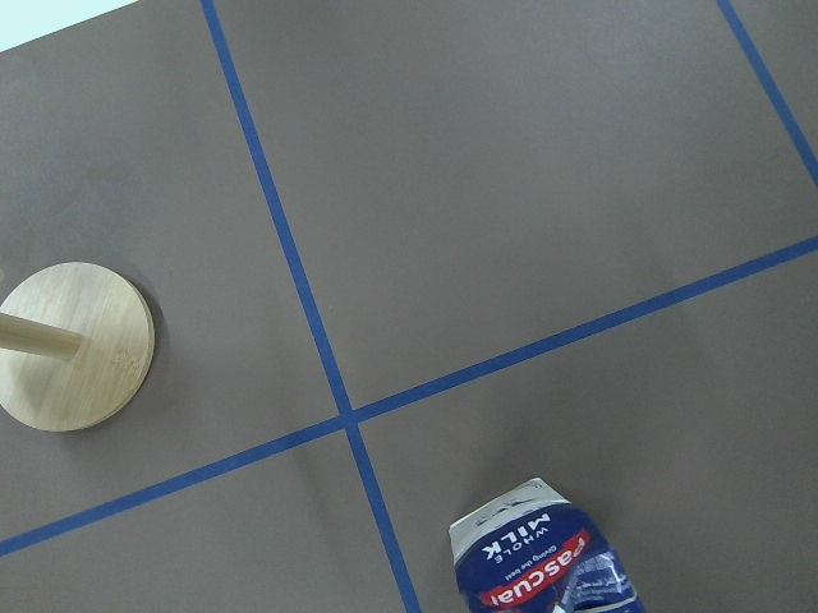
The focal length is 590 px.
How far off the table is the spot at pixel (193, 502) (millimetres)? 0
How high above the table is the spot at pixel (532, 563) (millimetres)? 155
